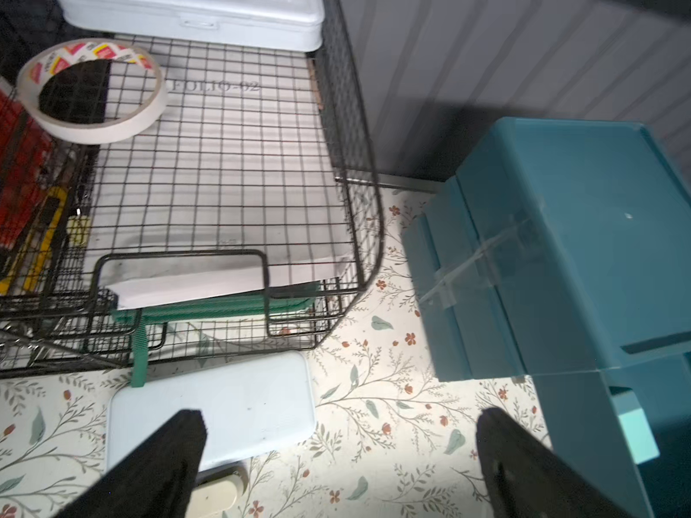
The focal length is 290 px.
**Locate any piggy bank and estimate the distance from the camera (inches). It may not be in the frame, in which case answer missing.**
missing

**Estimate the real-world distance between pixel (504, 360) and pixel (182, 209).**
Around 11.4 inches.

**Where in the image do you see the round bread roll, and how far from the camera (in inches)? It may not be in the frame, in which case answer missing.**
missing

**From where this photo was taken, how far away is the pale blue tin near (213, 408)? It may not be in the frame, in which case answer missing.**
The camera is 11.8 inches from the pale blue tin near (213, 408).

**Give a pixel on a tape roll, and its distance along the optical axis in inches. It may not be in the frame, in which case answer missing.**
(91, 130), 7.0 inches

